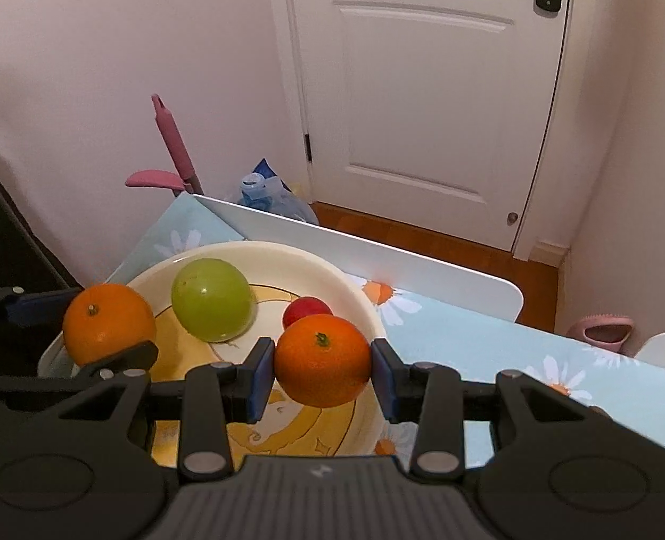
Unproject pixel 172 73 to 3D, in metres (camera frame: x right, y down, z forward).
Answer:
(-0.361, -0.445, 0.768)

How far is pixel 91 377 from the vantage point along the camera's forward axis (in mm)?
148

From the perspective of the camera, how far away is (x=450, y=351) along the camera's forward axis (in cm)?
24.8

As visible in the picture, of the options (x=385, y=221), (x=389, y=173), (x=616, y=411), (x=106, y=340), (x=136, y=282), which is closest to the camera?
(x=106, y=340)

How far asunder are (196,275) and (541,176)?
109.9cm

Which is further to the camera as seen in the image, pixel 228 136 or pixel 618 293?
pixel 228 136

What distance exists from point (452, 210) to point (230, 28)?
35.25 inches

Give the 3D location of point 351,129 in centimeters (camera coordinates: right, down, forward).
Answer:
(6.3, -44.9, 121.7)

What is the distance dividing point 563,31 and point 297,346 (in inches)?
39.77

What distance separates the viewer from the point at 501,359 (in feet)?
0.787

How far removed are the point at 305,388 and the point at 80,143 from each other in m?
0.731

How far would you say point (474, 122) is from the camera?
3.325 feet

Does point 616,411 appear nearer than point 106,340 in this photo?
No

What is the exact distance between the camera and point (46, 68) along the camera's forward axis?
48.3 centimetres

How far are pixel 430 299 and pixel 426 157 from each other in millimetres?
1001

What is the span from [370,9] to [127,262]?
96.9 centimetres

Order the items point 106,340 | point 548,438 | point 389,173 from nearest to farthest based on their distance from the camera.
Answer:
point 548,438 < point 106,340 < point 389,173

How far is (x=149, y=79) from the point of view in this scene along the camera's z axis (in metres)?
0.716

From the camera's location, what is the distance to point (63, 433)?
56 millimetres

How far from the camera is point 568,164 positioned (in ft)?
3.156

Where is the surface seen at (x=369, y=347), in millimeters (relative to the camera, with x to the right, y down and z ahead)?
(13, 27, 138)

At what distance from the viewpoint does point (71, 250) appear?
2.204 ft

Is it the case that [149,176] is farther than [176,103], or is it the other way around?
[176,103]
